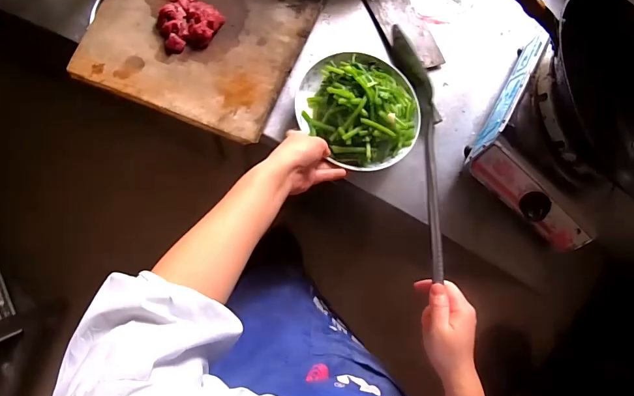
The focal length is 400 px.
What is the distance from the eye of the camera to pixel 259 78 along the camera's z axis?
58.4 cm

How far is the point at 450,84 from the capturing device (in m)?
0.659

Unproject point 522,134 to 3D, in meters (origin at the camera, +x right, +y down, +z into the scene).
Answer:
(0.321, -0.103, 0.562)

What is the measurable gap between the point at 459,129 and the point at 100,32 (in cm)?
63.1

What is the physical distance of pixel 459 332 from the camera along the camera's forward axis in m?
0.420

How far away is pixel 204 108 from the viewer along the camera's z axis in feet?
1.854

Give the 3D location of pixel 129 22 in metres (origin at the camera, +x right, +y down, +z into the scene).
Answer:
(-0.308, -0.294, 0.562)

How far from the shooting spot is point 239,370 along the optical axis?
0.411 m

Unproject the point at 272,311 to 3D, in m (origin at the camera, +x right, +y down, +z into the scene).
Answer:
(-0.064, 0.161, 0.550)

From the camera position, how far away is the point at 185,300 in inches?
12.84

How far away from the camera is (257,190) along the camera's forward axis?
449 millimetres

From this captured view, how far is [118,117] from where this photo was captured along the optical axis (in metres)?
1.667

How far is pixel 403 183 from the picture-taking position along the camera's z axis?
0.619 m
